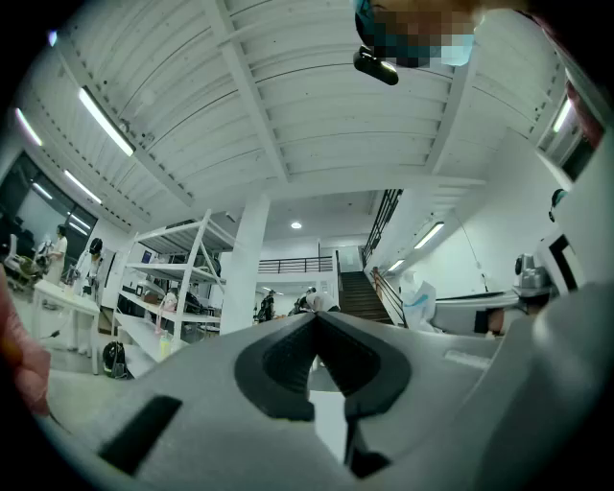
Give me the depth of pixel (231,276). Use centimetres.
~138 cm.
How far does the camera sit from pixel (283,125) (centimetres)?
~132 cm.
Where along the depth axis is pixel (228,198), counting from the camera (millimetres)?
~2104 mm.
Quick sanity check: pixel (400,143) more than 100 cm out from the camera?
Yes.
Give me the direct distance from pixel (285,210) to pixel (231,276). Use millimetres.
~5700 mm.
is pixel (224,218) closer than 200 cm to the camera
No.
